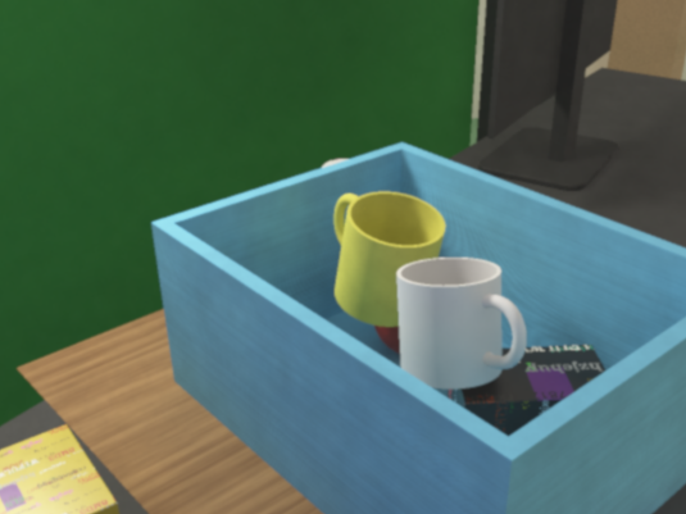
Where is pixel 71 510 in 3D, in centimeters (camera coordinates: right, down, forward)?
(-18.6, 17.4, 55.5)

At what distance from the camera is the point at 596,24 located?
4.327 feet

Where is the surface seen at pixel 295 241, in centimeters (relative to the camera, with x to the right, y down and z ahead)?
(-4.7, -1.5, 80.8)

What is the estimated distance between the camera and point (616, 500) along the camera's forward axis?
22.12 inches

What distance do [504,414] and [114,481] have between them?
32.2 cm

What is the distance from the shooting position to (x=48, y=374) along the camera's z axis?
800 mm

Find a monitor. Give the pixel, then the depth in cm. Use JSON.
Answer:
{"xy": [554, 31], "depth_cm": 114.5}

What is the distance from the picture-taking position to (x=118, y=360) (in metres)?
0.820

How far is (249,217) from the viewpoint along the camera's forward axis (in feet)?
2.489

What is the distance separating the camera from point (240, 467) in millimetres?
679

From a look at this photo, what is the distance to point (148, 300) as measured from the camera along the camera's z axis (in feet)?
4.215

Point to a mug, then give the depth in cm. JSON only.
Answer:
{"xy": [455, 322], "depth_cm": 59.7}

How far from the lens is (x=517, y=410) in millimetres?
629
